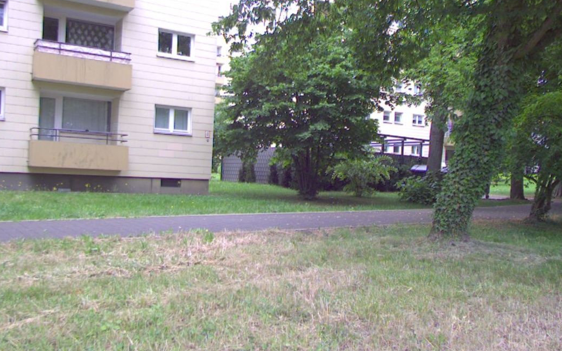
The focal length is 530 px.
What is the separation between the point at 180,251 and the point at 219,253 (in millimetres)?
652

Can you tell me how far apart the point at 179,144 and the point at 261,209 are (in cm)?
675

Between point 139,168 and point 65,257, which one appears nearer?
point 65,257

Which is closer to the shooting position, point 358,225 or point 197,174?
point 358,225

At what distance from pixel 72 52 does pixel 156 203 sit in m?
5.96

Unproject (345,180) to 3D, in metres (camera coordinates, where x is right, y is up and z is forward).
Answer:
(3.05, -0.22, 25.66)

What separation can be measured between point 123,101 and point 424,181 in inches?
441

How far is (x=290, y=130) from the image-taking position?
18.2 metres

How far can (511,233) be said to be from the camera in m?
10.8

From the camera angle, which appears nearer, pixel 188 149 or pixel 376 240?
pixel 376 240

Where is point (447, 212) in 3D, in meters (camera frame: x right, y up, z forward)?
(2.65, -0.57, 8.80)

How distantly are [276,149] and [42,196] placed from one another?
35.0 ft

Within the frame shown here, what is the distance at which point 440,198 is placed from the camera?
8.91 metres

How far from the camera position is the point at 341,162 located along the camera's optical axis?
75.8 ft

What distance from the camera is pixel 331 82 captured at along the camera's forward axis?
666 inches

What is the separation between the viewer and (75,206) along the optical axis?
12.2m

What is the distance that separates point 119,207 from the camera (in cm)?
1256

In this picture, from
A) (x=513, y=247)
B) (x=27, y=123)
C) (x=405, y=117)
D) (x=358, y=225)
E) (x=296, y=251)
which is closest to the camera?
(x=296, y=251)

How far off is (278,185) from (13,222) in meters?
15.8

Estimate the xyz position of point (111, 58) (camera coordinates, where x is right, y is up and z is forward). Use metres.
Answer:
(-5.56, 3.67, 17.14)

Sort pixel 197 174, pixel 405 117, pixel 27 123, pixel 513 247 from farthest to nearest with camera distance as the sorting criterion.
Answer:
1. pixel 405 117
2. pixel 197 174
3. pixel 27 123
4. pixel 513 247

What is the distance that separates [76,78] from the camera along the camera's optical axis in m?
16.5

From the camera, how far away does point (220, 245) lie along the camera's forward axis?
7.81m
